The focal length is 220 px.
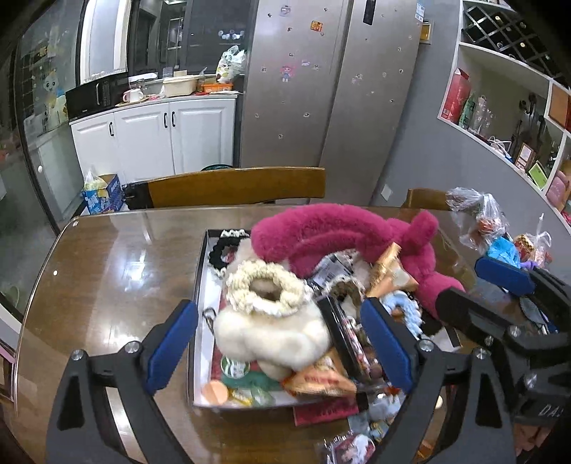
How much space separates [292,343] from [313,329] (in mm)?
26

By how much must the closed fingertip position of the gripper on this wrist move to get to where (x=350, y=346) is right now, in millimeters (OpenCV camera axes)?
(61, 57, 34)

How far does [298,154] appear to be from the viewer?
1141 mm

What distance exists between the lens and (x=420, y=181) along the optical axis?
103.8 centimetres

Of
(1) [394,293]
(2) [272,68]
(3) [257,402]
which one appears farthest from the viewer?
(2) [272,68]

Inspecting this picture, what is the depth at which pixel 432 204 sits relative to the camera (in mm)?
591

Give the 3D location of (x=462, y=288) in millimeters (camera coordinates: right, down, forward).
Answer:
(243, 66, 210)

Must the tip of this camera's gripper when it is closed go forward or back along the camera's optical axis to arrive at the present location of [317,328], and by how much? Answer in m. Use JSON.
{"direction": "forward", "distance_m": 0.042}

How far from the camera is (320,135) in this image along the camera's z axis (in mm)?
1076

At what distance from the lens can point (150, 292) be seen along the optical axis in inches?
9.51

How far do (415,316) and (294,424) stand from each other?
16.4 centimetres

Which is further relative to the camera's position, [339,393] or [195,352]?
[195,352]

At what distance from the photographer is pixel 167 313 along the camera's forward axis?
0.746ft

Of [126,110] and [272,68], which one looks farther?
[126,110]

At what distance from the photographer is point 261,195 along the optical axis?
0.49 m

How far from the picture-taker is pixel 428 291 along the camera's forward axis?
19.4cm

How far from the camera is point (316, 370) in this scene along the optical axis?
6.25 inches

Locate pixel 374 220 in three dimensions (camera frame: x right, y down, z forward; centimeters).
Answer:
(9.4, -1.9, 20.5)

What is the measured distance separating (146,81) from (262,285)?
1.86 m

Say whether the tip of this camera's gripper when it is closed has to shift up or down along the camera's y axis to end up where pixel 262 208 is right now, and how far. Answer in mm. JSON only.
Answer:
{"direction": "up", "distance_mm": 90}

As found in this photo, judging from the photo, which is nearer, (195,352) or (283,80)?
(195,352)

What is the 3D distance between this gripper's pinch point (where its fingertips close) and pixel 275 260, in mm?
75

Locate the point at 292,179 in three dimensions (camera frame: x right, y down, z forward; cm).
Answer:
(2.9, -13.2, 47.9)

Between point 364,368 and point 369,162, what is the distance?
1318mm

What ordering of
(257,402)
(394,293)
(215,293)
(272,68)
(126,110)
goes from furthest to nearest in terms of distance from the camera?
1. (126,110)
2. (272,68)
3. (215,293)
4. (394,293)
5. (257,402)

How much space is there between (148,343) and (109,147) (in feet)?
5.82

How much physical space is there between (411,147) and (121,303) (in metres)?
1.43
